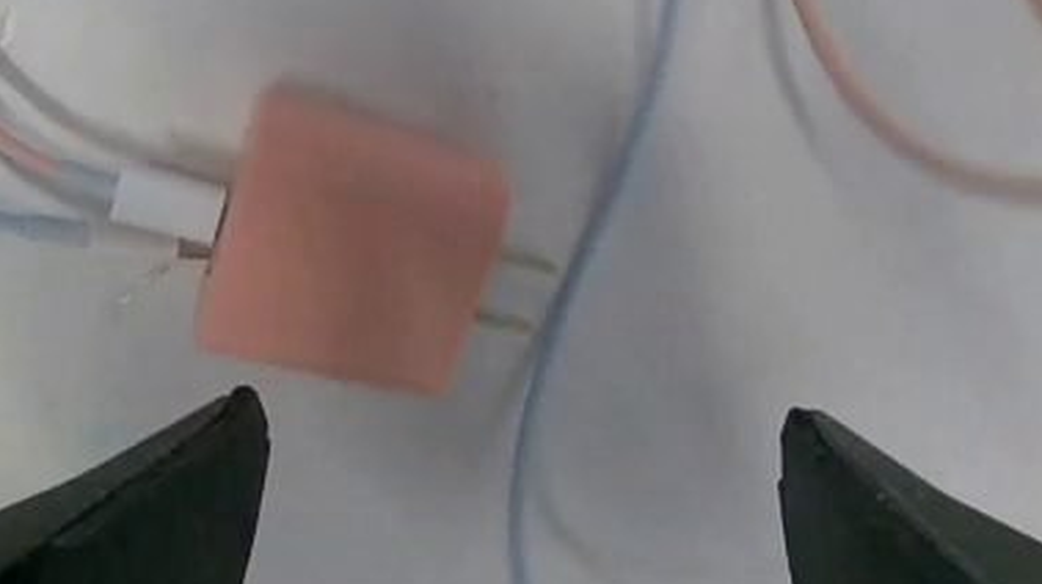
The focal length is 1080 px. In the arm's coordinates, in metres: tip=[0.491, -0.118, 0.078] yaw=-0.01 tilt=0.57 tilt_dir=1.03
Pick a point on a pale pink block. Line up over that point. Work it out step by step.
Pale pink block: pixel (356, 252)
Where the gripper would land: (466, 329)
Offset right in the image ≈ -0.017 m
Offset up in the image ≈ 0.015 m
Image right, in the arm's axes = (cos(yaw), sin(yaw)) = (cos(-0.01), sin(-0.01)) = (1.000, -0.010)
Image up, in the arm's axes = (-sin(yaw), cos(yaw)) = (0.010, 1.000)
Move = offset right · image right + offset up · image up = -0.017 · (1.000, -0.010) + 0.015 · (0.010, 1.000) = (-0.017, 0.015) m
New position = tip + move = (0.491, -0.118) + (-0.017, 0.015) = (0.474, -0.103) m
Length of the move = √((-0.017)² + 0.015²) = 0.023 m
Already lined up (within 0.02 m)? 0.023 ≥ 0.02, so no
